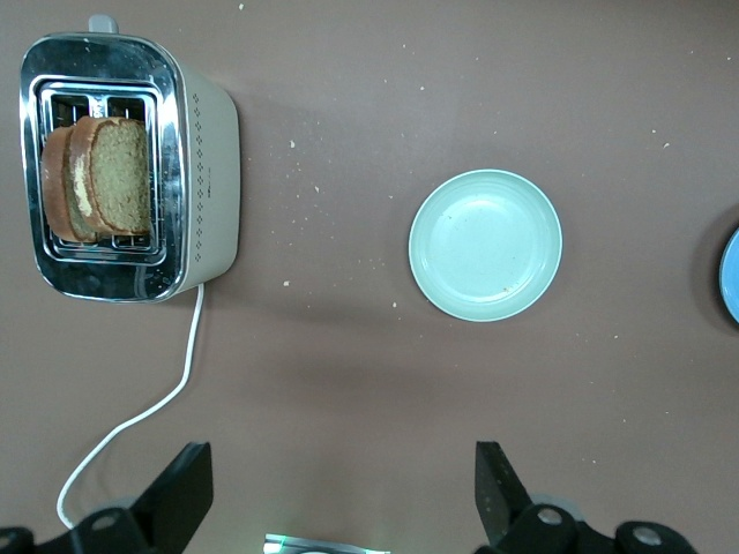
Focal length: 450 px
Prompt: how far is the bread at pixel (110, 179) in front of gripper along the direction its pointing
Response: 24.2cm.

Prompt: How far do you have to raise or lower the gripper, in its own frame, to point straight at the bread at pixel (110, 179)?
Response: Up: 13.3cm.

